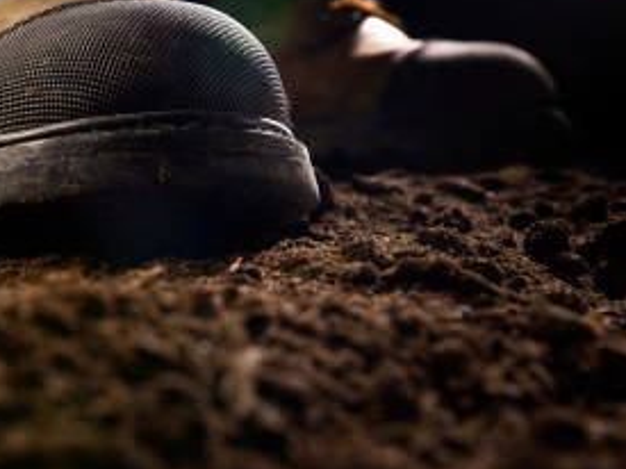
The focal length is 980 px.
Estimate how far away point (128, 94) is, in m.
0.293
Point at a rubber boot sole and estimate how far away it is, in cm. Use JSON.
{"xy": [103, 176], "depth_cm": 28.3}
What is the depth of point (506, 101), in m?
0.504
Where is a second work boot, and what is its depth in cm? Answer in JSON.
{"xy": [413, 92], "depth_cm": 50.5}
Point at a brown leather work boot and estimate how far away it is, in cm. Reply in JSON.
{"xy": [67, 87], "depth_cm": 29.7}
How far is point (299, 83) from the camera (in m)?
0.517
